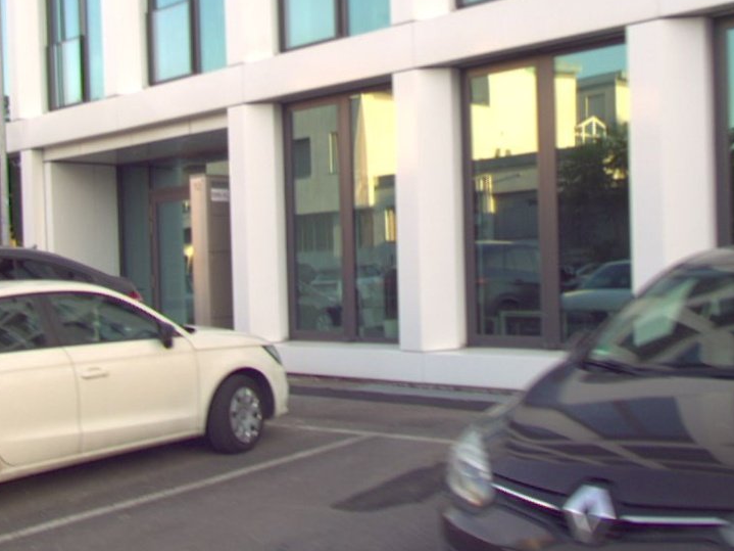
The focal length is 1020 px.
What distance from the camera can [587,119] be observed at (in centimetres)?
5676

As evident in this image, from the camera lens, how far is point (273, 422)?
314 inches

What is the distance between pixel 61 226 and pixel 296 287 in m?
5.42

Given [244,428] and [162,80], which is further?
[162,80]

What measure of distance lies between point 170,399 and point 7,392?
127 centimetres

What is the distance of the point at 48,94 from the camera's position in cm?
1610

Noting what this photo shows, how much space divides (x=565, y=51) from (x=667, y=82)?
1.35 m

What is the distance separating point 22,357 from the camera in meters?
6.45

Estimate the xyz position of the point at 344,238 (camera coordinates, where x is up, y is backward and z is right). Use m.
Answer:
(0.42, -11.91, -0.28)

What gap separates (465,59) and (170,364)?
187 inches

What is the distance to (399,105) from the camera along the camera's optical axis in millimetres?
10843

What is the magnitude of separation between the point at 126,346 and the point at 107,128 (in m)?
8.11

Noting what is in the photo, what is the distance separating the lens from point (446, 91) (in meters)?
10.7

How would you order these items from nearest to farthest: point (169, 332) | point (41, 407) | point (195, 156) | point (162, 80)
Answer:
point (41, 407) < point (169, 332) < point (162, 80) < point (195, 156)

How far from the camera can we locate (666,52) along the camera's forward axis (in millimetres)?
8931

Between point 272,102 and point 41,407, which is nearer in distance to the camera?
point 41,407

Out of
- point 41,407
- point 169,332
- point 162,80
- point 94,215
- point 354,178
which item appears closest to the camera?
point 41,407

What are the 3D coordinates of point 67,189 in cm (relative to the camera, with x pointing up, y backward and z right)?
(133, -1613, -482)

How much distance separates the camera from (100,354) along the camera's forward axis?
22.4ft

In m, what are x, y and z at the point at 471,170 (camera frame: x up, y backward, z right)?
(1.06, -10.68, 1.07)

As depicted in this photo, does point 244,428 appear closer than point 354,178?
Yes

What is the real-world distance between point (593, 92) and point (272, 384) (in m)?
51.4

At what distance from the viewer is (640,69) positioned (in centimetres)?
909
